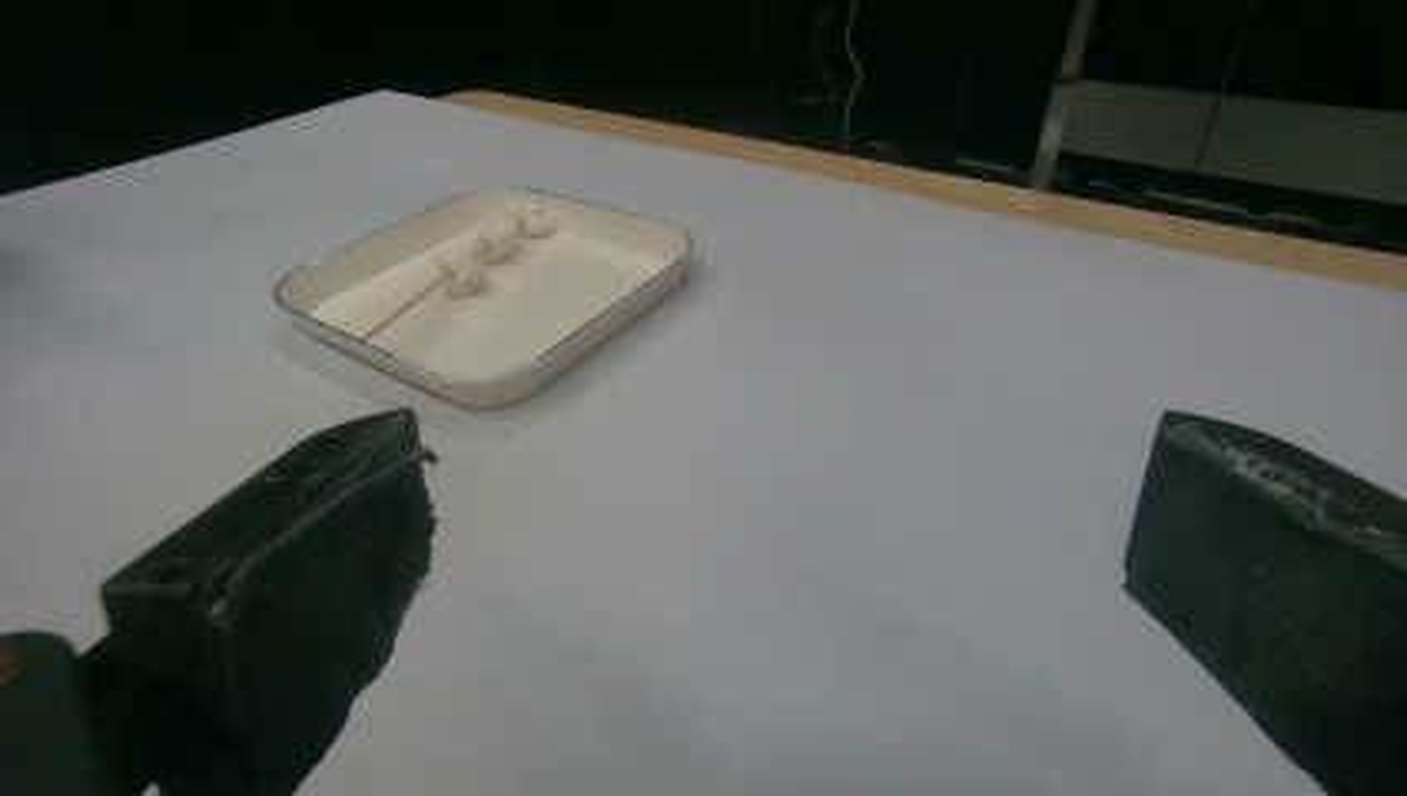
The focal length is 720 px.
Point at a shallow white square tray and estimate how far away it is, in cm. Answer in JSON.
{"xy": [482, 346], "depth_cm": 30.5}
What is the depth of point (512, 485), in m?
0.24
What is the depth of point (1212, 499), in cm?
7.3
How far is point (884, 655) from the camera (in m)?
0.19
